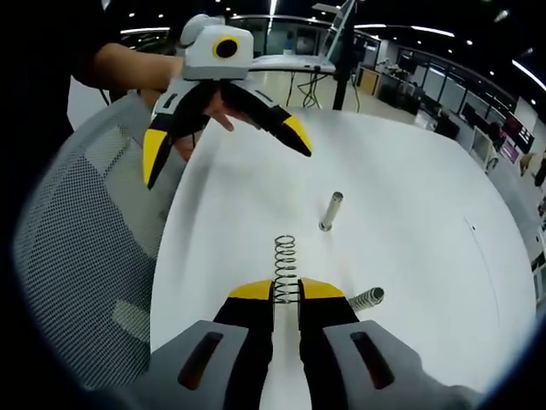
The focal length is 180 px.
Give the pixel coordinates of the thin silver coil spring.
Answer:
(284, 256)

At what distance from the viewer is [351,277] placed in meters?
0.179

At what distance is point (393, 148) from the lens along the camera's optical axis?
0.389m

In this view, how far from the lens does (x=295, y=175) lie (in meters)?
0.285

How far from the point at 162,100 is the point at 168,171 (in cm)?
15.7

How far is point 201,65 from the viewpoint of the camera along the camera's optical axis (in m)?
0.132

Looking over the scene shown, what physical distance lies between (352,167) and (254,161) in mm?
178

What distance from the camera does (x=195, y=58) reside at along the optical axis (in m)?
0.123

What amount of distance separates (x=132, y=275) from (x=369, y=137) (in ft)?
1.821

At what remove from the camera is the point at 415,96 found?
10.060ft

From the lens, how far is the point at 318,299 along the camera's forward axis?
0.081m

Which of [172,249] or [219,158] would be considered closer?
[172,249]

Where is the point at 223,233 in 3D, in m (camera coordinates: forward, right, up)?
(0.209, -0.069, -0.037)

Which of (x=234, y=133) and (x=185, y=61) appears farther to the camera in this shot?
(x=234, y=133)

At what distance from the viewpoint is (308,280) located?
0.348 feet

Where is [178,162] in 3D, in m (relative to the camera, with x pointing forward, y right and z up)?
(0.283, -0.183, 0.072)

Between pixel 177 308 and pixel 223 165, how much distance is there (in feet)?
0.761

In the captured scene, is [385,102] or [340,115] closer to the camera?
[340,115]
